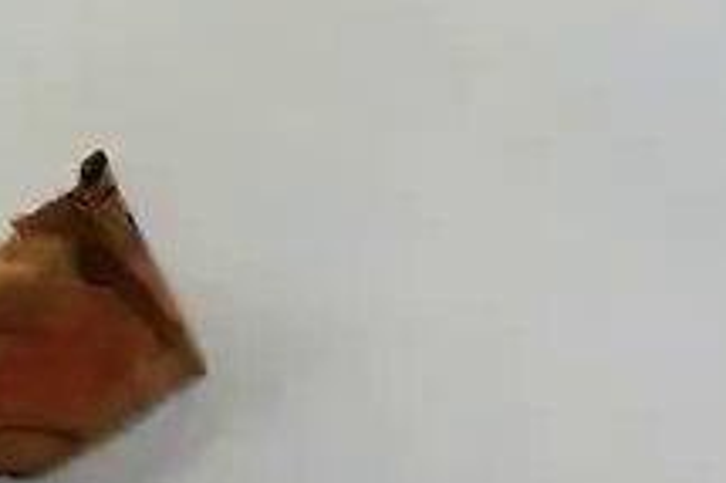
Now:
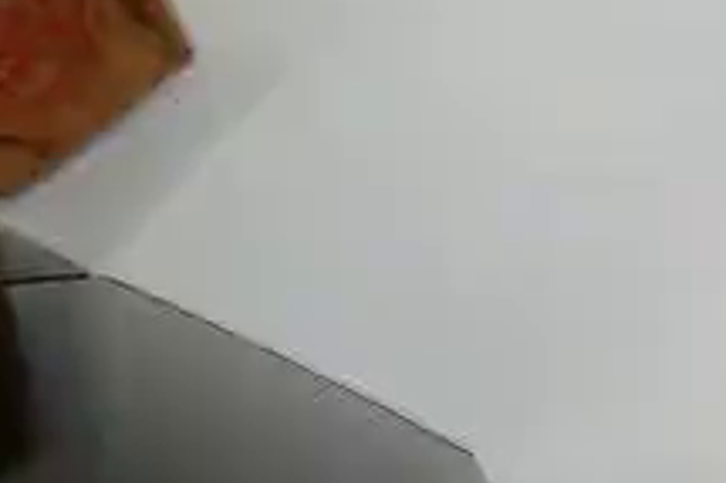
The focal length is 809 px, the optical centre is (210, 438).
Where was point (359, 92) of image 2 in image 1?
[342, 409]
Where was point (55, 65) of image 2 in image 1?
[93, 375]
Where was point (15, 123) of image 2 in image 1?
[55, 416]
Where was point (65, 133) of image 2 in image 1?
[95, 424]
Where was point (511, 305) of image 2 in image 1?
out of view
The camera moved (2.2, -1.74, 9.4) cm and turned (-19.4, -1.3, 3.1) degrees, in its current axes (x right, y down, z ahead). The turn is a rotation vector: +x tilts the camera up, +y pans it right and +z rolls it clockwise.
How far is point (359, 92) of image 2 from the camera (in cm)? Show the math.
In image 1: (342, 409)
Lens distortion: small
Without the rotation = (342, 409) rotated by (19.4, 1.3, -3.1) degrees = (362, 111)
Shift in y = 111 − 92 = 19 px
Pixels from centre = 111 − 438 = -327 px
Depth = (focal length × move down − pixels from centre × move ahead) ÷ shift = (809 × (-1.74) − (-327) × 9.4) ÷ 19 = (-1407.66 − (-3073.8)) ÷ 19 = 1666.14 ÷ 19 = 87.7 cm
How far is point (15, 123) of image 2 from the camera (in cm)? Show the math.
In image 1: (55, 416)
Lens distortion: small
Without the rotation = (55, 416) rotated by (19.4, 1.3, -3.1) degrees = (55, 138)
Shift in x = 55 − 15 = 40 px
Pixels from centre = 55 − 210 = -155 px
Depth = (focal length × move right − pixels from centre × move ahead) ÷ shift = (809 × 2.2 − (-155) × 9.4) ÷ 40 = (1779.8 − (-1457)) ÷ 40 = 3236.8 ÷ 40 = 80.9 cm
